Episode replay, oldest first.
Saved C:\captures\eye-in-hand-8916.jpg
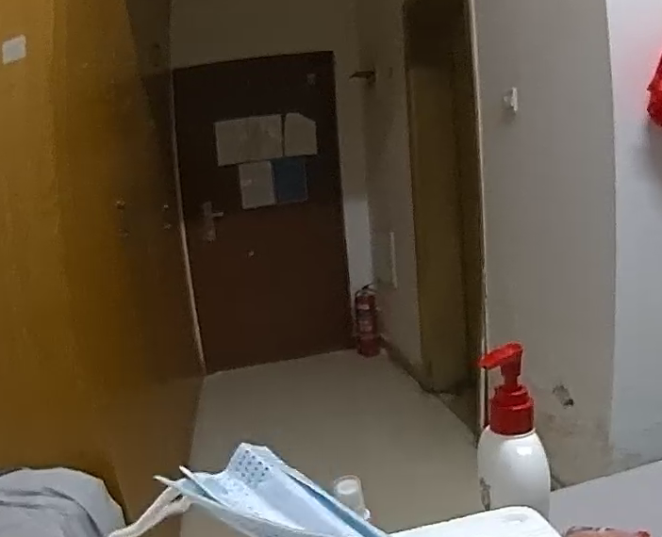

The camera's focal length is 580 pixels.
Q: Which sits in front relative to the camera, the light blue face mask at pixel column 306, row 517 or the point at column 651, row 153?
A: The light blue face mask at pixel column 306, row 517.
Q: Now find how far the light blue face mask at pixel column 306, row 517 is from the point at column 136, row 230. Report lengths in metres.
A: 2.18 metres.
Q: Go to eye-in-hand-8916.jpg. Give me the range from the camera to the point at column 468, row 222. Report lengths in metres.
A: 2.56 metres.
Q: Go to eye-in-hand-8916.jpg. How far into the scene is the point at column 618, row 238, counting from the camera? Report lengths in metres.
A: 1.30 metres.
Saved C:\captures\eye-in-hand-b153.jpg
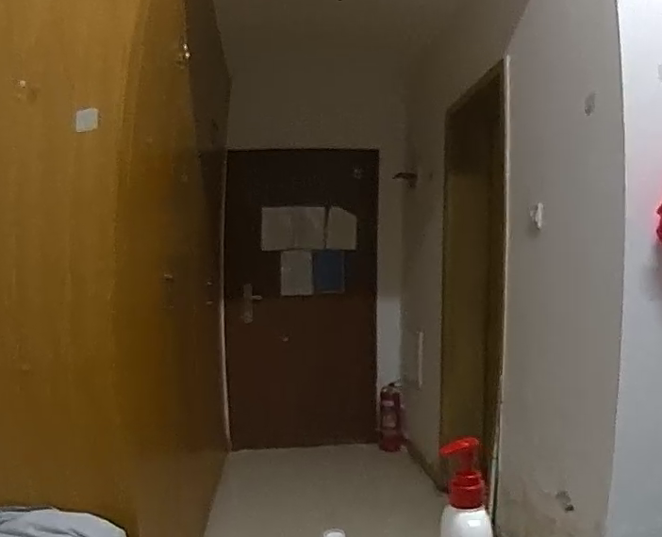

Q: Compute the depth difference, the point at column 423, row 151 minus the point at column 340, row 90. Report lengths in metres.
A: -0.56 metres.
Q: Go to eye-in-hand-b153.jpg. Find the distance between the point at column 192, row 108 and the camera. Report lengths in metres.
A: 2.51 metres.
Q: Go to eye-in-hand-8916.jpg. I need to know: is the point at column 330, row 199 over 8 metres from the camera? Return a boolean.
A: False
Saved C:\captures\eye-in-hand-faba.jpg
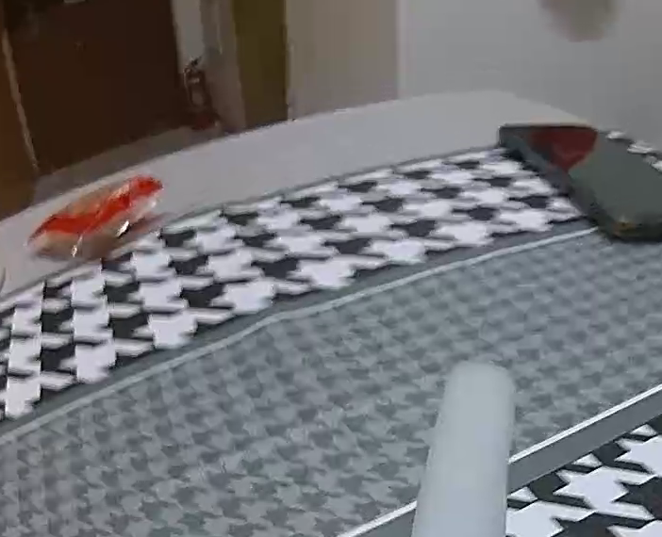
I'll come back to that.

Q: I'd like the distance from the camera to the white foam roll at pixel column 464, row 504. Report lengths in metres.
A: 0.13 metres.
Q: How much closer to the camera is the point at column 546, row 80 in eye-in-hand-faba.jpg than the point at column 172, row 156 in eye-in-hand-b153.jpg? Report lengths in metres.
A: 0.67 metres.
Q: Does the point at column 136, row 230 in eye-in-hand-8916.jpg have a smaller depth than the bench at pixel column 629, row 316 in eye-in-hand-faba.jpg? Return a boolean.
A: False
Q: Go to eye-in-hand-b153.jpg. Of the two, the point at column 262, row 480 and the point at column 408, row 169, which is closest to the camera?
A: The point at column 262, row 480.
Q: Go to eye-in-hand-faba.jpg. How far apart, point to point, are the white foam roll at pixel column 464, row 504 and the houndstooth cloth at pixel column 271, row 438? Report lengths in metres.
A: 0.07 metres.
